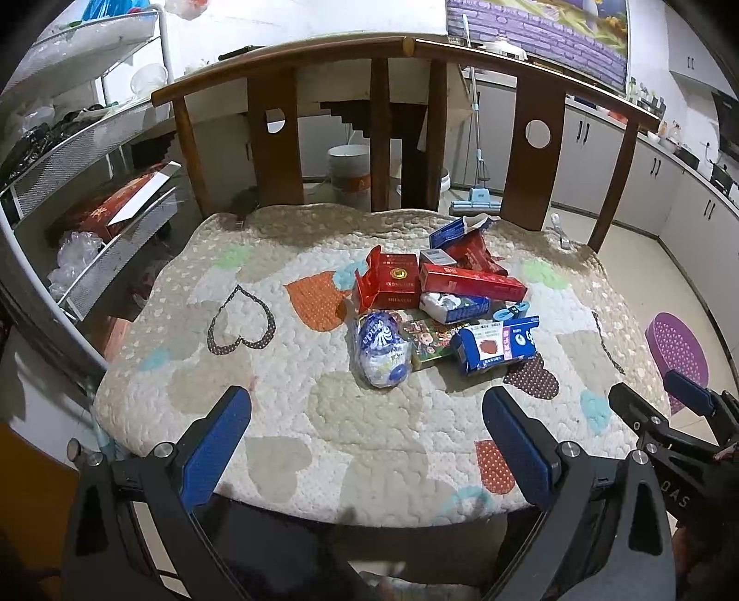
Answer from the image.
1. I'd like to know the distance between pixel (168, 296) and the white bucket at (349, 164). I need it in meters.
Roughly 1.19 m in a straight line.
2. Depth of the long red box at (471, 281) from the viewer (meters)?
Close to 0.33 m.
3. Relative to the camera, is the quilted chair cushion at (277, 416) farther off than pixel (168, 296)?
no
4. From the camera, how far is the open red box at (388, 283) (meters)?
Roughly 0.36 m from the viewpoint.
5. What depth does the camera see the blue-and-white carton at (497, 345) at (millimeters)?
280 mm or so.
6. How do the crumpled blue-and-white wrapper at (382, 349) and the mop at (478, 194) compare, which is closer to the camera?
The crumpled blue-and-white wrapper.
